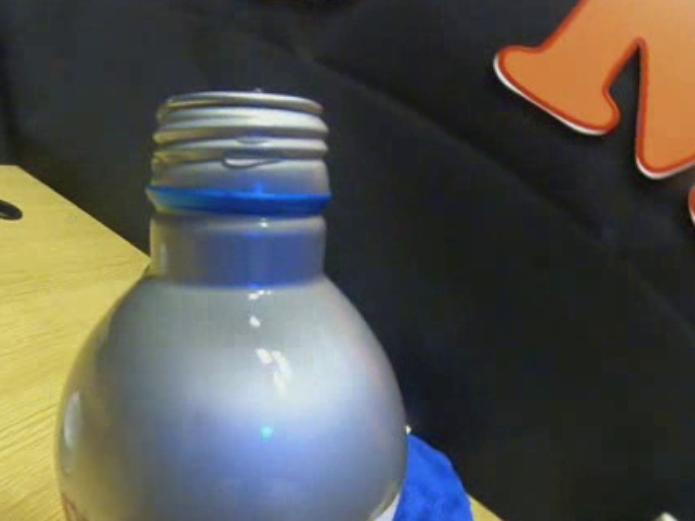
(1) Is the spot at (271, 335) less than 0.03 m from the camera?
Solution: No.
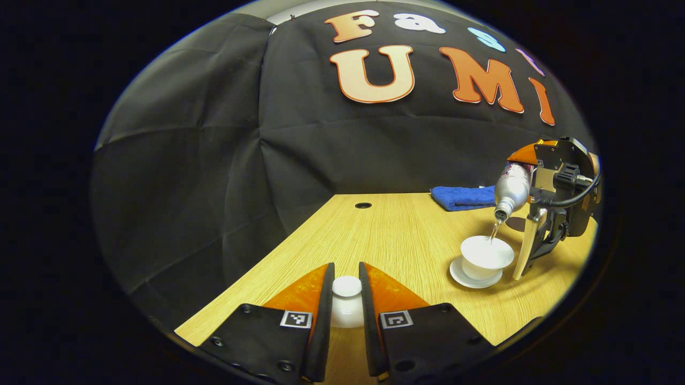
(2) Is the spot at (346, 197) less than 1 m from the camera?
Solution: Yes.
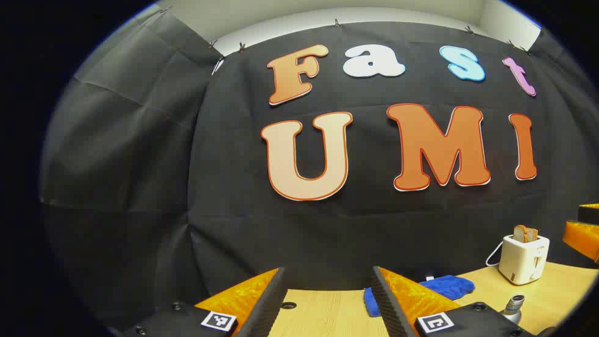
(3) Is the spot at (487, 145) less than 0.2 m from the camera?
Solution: No.
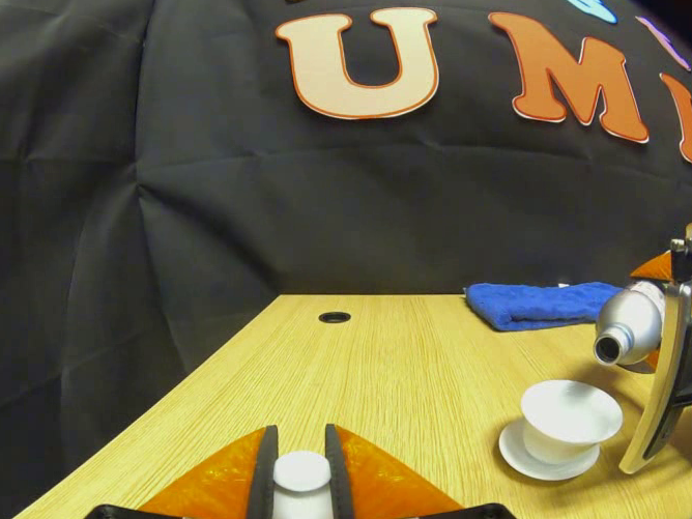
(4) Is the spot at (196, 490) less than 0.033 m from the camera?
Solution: No.
